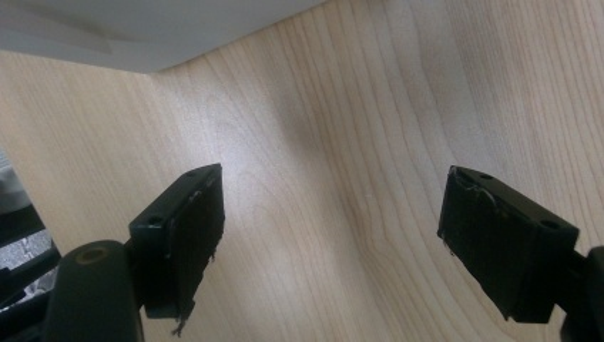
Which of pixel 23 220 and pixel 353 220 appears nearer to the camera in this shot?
pixel 353 220

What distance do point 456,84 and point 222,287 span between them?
0.178 meters

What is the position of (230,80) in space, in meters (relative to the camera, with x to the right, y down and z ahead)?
(-0.038, -0.048, 0.166)

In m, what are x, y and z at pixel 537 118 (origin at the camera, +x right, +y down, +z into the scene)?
(0.127, -0.028, 0.165)

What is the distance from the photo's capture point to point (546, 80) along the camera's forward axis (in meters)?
0.161

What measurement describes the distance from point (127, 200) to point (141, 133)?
0.041 m

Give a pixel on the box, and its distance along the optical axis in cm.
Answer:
(143, 36), 10.9 cm

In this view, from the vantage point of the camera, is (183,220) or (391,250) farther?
(391,250)

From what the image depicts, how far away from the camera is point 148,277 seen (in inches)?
2.66

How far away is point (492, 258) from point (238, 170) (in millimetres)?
131

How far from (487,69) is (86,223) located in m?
0.244

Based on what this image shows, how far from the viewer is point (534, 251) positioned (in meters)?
0.066

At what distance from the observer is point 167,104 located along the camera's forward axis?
17.0 cm

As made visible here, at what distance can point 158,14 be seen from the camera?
9.9 centimetres

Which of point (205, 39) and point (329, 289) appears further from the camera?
point (329, 289)

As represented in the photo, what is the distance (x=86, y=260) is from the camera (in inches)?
2.43

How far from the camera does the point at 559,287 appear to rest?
6.7 centimetres

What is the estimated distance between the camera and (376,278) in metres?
0.186
